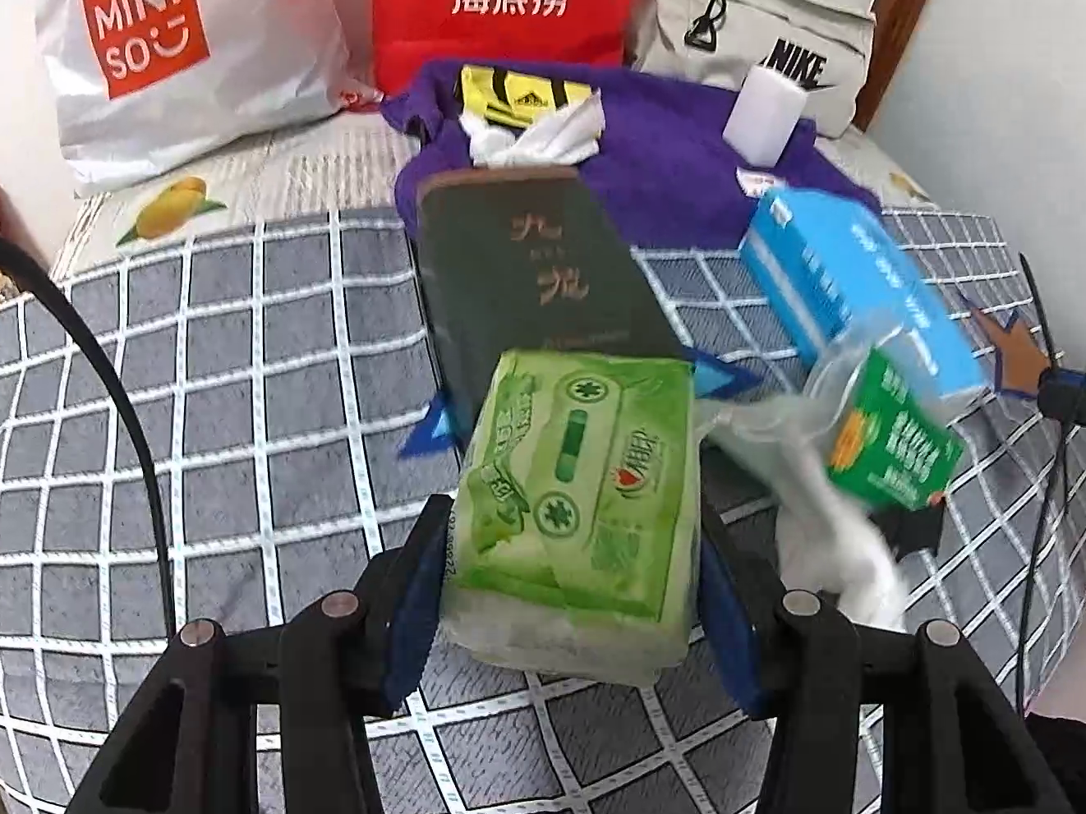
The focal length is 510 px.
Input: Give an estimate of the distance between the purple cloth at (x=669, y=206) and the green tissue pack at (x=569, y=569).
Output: ~23.4 cm
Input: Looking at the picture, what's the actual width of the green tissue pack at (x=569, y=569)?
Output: ~5.1 cm
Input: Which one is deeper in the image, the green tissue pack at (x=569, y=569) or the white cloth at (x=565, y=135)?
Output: The white cloth
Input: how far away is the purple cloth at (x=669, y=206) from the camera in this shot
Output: ~27.5 cm
